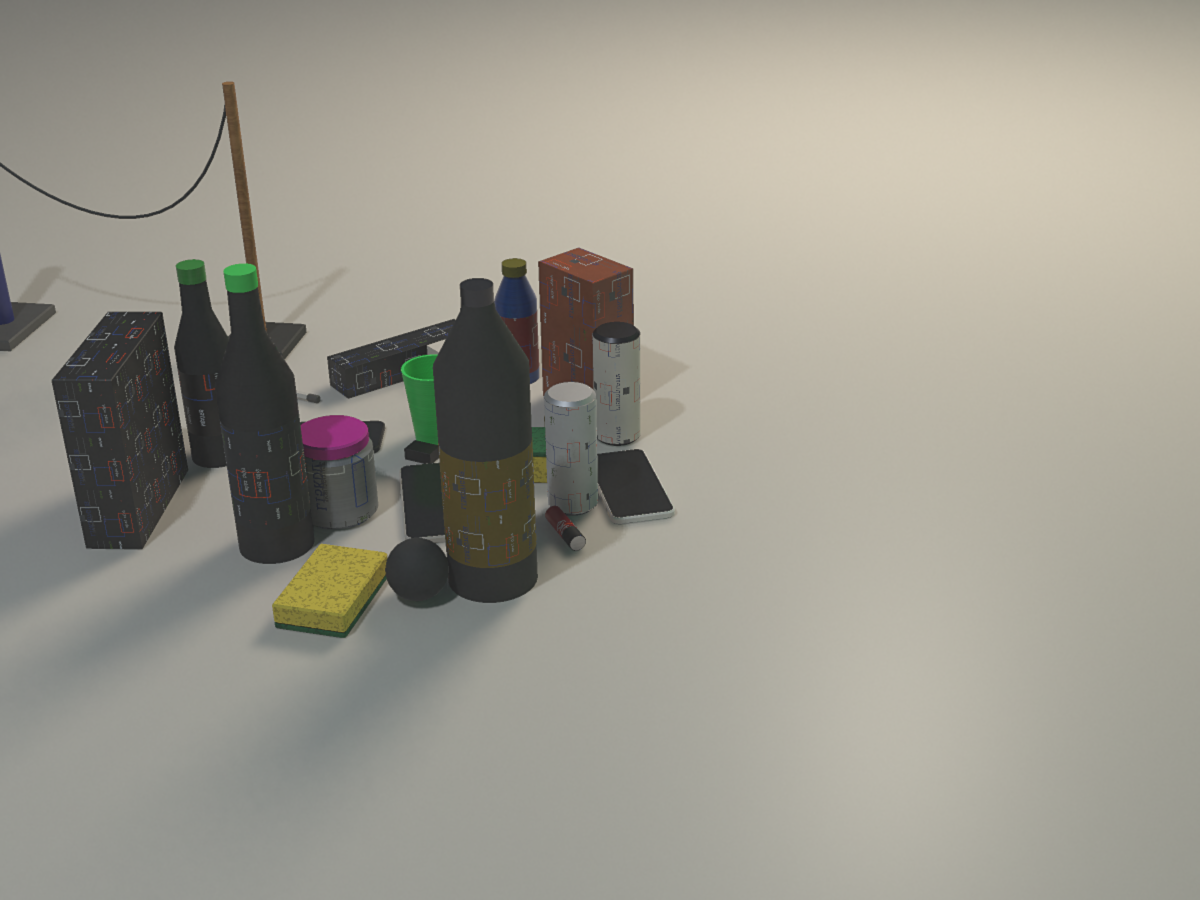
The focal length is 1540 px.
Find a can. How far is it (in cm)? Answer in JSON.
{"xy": [617, 382], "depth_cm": 171.0}
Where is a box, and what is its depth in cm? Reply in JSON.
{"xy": [578, 311], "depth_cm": 175.8}
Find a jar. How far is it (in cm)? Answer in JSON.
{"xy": [339, 471], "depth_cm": 156.4}
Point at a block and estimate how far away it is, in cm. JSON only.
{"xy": [421, 452], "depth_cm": 171.7}
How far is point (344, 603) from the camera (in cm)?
143.5
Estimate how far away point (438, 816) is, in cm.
122.0
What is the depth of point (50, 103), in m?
3.015
